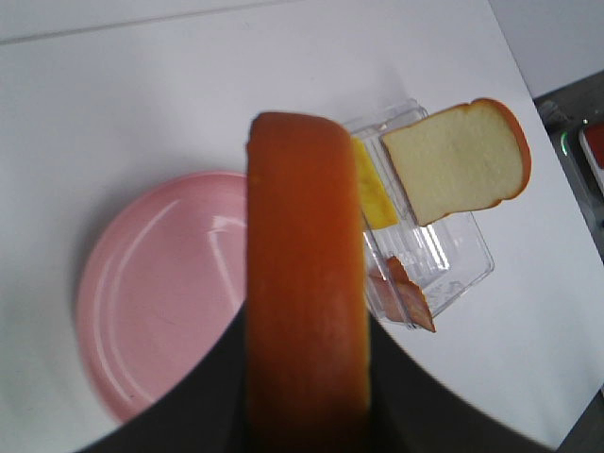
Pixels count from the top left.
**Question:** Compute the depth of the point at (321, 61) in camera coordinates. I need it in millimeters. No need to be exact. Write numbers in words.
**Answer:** four hundred ninety millimetres

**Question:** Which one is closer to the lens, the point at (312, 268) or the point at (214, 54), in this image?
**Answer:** the point at (312, 268)

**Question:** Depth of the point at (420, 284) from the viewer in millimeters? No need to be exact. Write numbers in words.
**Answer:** four hundred ninety-one millimetres

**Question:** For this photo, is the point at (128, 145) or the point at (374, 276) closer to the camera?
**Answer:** the point at (128, 145)

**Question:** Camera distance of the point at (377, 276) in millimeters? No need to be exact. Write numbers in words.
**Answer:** four hundred twenty-eight millimetres

